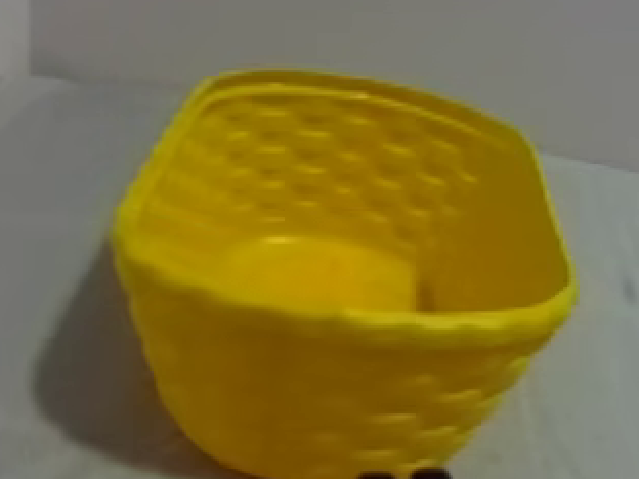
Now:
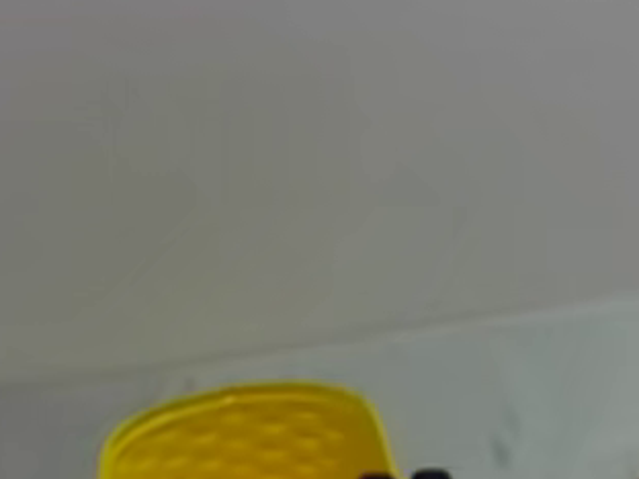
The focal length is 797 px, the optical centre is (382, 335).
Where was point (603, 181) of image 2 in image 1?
out of view
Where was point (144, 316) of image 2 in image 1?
[274, 39]
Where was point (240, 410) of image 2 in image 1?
[369, 114]
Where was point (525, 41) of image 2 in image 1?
out of view
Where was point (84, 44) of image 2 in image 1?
out of view
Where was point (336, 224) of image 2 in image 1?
[516, 9]
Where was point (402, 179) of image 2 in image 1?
out of view
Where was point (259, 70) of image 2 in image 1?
out of view
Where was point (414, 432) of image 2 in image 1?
hidden
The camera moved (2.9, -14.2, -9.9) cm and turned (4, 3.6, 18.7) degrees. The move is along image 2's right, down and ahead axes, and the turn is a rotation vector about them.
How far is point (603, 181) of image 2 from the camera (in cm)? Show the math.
In image 1: out of view, so can't triangulate
Depth ~ 76.7 cm
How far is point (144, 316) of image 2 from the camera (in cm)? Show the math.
In image 1: (274, 39)
Lens distortion: too large to triangulate
Depth ~ 75.1 cm
